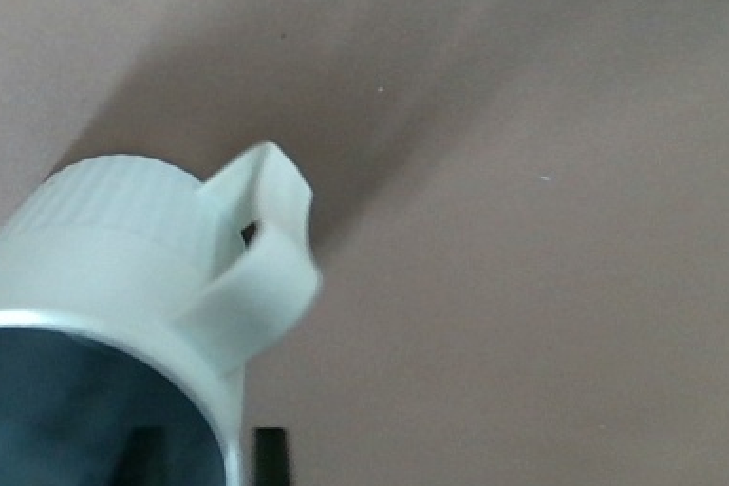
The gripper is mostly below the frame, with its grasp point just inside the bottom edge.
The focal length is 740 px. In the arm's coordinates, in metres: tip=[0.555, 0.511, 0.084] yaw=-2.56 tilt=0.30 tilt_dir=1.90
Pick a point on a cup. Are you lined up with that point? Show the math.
Cup: pixel (114, 310)
Going straight down, the gripper lands at: (208, 465)
Offset right in the picture ≈ -0.015 m
Offset up in the picture ≈ 0.047 m
Picture right, in the arm's axes = (cos(yaw), sin(yaw)) = (cos(-2.56), sin(-2.56)) = (-0.836, -0.549)
Picture up, in the arm's axes = (-sin(yaw), cos(yaw)) = (0.549, -0.836)
Move = offset right × picture right + offset up × picture up = -0.015 × (-0.836, -0.549) + 0.047 × (0.549, -0.836) = (0.038, -0.031) m
Target = tip + move = (0.555, 0.511) + (0.038, -0.031) = (0.593, 0.480) m
Distance to move = √(0.038² + (-0.031)²) = 0.049 m
Lined up (within 0.02 m)? 0.049 ≥ 0.02, so no
